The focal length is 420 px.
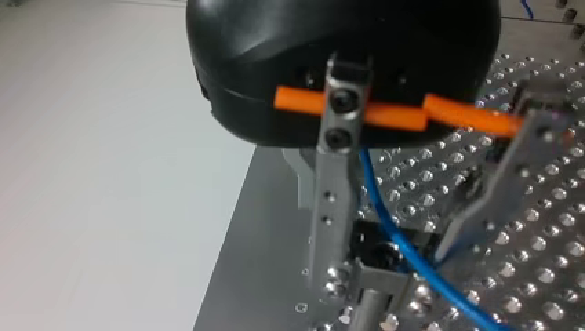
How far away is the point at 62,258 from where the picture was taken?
0.236m

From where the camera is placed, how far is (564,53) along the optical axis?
360 mm

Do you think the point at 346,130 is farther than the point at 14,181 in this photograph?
No

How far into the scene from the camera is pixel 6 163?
0.947ft

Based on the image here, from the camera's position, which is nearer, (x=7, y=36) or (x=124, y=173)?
(x=124, y=173)

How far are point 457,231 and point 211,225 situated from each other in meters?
0.197

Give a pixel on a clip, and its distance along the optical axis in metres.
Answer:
(375, 280), 0.090 metres

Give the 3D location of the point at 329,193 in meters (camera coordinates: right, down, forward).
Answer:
(0.006, 0.003, 0.073)

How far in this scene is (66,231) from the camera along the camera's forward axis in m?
0.249

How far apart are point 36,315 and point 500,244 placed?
24.8 cm

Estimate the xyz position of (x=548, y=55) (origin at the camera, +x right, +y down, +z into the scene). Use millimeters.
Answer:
(213, -104, 357)

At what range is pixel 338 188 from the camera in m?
0.070

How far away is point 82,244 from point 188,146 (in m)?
0.096

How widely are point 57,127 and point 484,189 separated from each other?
1.085 ft

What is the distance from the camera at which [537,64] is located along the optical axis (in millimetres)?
349

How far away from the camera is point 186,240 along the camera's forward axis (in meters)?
0.244

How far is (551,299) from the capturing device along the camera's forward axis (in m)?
0.213

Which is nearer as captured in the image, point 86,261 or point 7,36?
point 86,261
